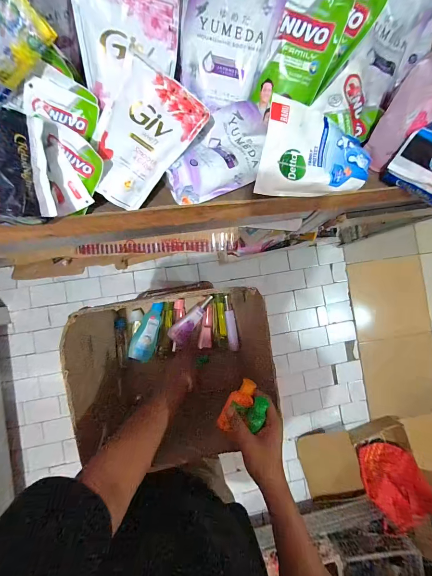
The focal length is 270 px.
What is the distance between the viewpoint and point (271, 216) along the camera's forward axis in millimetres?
542

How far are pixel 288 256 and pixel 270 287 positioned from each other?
17.3 cm

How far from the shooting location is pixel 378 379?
181.1 centimetres

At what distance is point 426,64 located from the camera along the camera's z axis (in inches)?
14.37

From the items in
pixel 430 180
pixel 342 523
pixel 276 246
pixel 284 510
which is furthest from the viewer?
pixel 342 523

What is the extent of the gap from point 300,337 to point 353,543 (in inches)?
32.73

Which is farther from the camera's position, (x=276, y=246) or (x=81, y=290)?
(x=81, y=290)

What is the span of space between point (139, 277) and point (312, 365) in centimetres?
90.8

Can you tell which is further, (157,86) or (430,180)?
(430,180)

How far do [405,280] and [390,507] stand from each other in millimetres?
1135

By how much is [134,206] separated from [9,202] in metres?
0.167

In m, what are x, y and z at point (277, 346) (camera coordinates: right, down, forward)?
(0.293, 0.281, 1.293)

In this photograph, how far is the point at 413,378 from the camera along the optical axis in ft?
4.975

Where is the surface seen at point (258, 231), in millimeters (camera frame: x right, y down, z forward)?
(141, -187, 904)

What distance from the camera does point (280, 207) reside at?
49.3 centimetres

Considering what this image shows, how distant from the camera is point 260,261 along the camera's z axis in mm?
1286

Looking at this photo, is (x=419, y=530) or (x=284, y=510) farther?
(x=419, y=530)

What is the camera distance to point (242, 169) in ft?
1.514

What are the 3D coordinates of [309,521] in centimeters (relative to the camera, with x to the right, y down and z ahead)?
(40.3, 101.1, 117.2)

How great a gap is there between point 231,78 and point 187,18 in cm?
9.3

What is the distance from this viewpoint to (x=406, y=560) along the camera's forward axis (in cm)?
106.3

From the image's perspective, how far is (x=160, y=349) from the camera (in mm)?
754

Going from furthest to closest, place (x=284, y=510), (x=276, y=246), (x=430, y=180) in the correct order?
(x=276, y=246) > (x=430, y=180) > (x=284, y=510)
